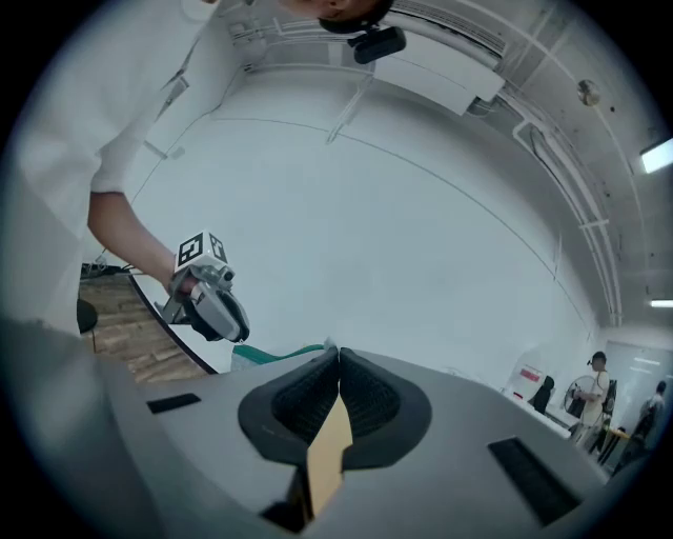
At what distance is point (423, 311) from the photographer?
3.018 ft

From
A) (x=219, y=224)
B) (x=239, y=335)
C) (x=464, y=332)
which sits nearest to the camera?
(x=239, y=335)

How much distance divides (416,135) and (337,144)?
0.687 meters

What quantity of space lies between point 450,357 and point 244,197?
1873mm

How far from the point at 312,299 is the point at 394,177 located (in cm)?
99.4

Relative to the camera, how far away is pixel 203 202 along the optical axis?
3.407 feet

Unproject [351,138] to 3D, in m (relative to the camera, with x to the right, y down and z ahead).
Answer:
(0.095, -1.020, 1.018)

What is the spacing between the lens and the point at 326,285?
3.141ft

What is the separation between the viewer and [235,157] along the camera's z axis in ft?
3.447

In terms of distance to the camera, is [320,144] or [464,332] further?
[320,144]

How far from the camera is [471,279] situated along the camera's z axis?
0.917m

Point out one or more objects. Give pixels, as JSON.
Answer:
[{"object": "pouch", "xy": [252, 354]}]

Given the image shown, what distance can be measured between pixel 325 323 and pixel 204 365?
111.7 centimetres

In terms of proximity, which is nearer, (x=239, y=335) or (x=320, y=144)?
(x=239, y=335)

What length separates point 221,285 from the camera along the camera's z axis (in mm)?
250

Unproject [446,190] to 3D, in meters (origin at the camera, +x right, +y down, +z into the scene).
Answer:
(0.785, -0.592, 0.966)

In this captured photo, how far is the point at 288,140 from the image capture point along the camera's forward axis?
40.81 inches

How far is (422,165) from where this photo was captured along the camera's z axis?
98.4 centimetres
